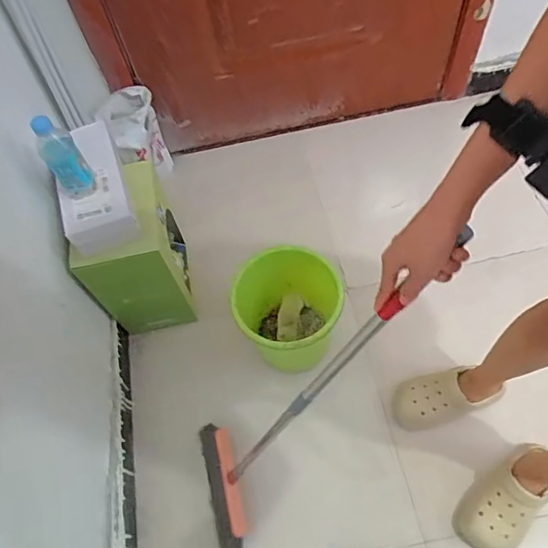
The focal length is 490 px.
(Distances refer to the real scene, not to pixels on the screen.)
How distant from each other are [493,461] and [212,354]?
70.5 centimetres

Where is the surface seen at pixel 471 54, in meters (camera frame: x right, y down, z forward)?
(0.597, -0.663, 1.474)

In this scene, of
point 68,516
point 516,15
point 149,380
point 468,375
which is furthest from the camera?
point 516,15

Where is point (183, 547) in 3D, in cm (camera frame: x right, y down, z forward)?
(-18.9, 56.7, 101.2)

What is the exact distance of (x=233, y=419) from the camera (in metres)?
1.176

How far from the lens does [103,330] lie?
42.26 inches

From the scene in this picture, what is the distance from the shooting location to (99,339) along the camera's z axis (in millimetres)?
1062

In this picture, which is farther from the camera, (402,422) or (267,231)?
(267,231)

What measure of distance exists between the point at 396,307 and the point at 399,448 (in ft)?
2.178

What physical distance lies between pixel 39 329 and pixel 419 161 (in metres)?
1.197

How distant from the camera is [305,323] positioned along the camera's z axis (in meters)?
1.251

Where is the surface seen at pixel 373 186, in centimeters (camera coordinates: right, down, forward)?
(31.6, -27.8, 154.5)

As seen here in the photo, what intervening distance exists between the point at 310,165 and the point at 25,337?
1.020m

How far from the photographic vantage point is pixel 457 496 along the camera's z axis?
1042 millimetres

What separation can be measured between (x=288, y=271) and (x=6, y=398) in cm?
64.4

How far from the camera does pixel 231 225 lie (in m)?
1.500

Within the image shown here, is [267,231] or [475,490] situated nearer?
[475,490]

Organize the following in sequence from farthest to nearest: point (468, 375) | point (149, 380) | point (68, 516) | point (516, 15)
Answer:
point (516, 15) → point (149, 380) → point (468, 375) → point (68, 516)

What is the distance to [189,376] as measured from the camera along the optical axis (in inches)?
48.97

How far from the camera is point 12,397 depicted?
88.0cm

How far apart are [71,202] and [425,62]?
1.168m

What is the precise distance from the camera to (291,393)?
3.913 ft
